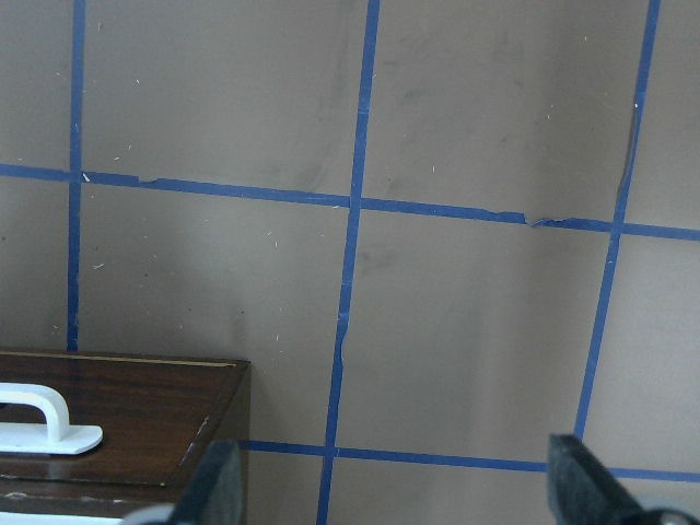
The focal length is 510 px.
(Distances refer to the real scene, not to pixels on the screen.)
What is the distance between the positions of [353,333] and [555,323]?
0.613 ft

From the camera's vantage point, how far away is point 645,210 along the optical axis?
0.456 meters

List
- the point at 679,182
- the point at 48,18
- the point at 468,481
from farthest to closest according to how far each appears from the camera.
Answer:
the point at 468,481
the point at 679,182
the point at 48,18

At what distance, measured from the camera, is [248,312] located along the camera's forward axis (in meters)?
0.462

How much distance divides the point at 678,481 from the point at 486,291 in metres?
0.282

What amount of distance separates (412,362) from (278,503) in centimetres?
19.3

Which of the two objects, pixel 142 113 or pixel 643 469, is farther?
pixel 643 469

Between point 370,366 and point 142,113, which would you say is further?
point 370,366

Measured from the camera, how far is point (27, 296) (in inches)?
17.91

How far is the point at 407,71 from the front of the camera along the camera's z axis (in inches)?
16.96

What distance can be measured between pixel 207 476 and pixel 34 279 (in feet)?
1.359

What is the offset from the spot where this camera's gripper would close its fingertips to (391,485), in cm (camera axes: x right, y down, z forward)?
(2.6, 15.7, 33.4)

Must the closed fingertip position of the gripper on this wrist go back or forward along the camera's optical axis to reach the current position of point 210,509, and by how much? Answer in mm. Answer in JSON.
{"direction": "back", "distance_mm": 46}

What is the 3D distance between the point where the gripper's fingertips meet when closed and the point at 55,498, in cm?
20.1

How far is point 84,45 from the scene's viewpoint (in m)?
0.421

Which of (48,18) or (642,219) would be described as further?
(642,219)

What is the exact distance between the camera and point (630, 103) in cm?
43.9

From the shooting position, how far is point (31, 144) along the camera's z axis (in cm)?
43.3

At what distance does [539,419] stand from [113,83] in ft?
1.606

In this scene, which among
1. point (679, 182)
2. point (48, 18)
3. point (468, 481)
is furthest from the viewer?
point (468, 481)

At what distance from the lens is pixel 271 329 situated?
0.466m

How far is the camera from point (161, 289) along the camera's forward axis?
17.99 inches

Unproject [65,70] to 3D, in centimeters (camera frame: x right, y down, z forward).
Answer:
(-24.0, -16.3, 42.4)

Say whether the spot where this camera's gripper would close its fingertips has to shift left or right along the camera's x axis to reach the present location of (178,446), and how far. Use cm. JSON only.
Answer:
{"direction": "left", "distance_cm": 12.0}

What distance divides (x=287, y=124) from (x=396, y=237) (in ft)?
0.450

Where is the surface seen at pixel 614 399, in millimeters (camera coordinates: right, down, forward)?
(252, 130, 486)

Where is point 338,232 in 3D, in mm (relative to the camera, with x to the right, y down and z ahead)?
(-12, -29, 452)
